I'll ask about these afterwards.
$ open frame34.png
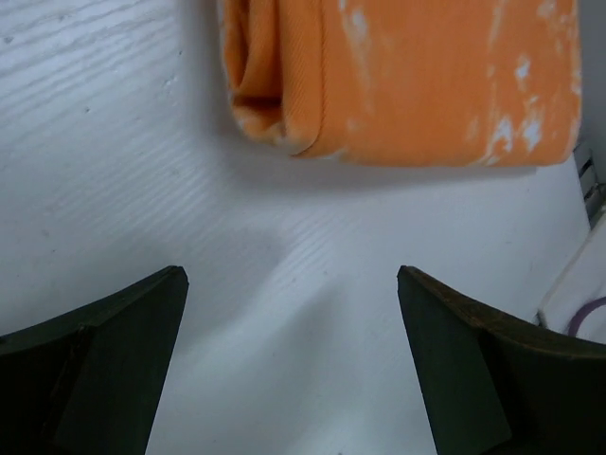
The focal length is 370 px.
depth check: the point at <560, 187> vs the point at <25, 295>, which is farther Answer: the point at <560, 187>
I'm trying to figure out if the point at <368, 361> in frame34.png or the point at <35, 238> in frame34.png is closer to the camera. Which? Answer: the point at <35, 238> in frame34.png
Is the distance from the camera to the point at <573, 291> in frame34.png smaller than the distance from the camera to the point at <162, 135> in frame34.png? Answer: no
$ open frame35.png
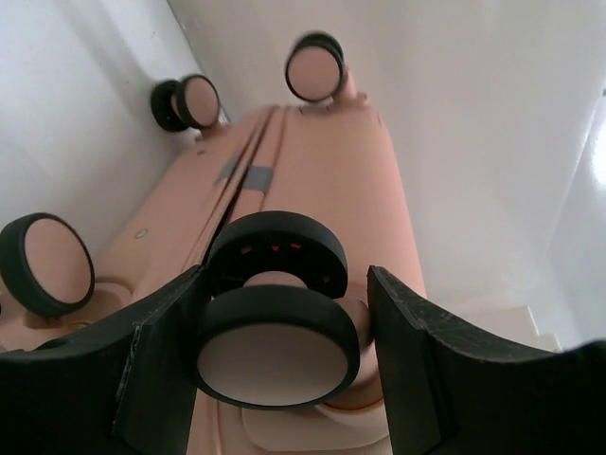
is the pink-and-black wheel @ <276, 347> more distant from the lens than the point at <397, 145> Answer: no
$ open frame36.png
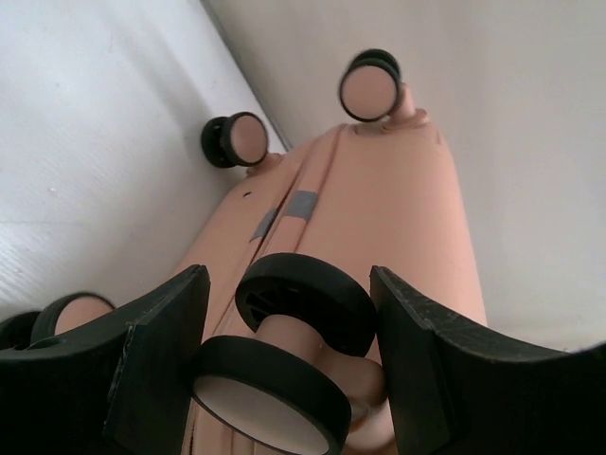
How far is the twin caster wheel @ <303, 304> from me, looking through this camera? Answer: ~12.5 cm
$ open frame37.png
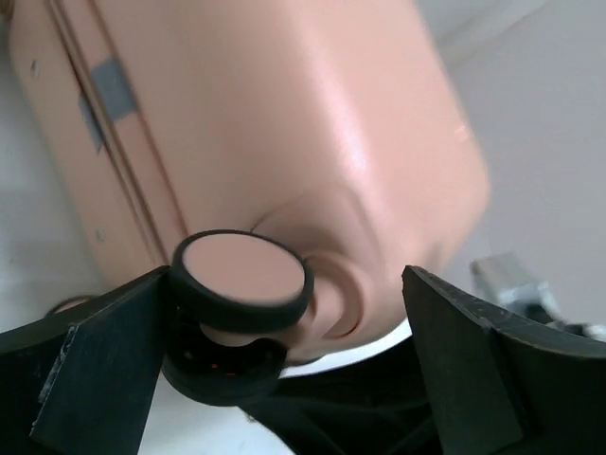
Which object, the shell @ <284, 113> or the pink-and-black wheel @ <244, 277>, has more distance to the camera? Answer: the shell
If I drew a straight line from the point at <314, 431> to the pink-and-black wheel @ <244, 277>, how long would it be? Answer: ~13.0 cm
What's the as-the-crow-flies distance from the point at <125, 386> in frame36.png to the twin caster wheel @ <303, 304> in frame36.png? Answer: ~6.2 cm
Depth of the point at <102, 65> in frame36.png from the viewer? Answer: ~29.2 cm
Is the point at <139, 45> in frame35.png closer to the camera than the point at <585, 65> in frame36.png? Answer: yes
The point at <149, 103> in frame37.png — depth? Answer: ~20.7 cm
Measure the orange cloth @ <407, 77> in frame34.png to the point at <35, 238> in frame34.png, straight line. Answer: ~14.6 cm
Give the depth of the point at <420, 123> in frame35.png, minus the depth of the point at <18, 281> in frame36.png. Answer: 36.8 cm
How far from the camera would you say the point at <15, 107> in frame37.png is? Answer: ~29.0 cm
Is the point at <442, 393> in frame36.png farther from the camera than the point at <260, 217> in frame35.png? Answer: no
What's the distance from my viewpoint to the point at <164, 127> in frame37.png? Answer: ~20.4 cm
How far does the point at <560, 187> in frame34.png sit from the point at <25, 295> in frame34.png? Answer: ~37.3 cm
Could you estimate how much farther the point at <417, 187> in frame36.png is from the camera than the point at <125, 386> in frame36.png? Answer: ~17.8 cm
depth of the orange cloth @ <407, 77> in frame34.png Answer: ~13.9 cm
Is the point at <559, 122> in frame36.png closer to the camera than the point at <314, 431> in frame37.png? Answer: no
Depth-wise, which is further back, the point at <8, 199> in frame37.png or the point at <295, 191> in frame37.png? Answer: the point at <8, 199> in frame37.png
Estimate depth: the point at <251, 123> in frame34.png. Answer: ~12.5 cm
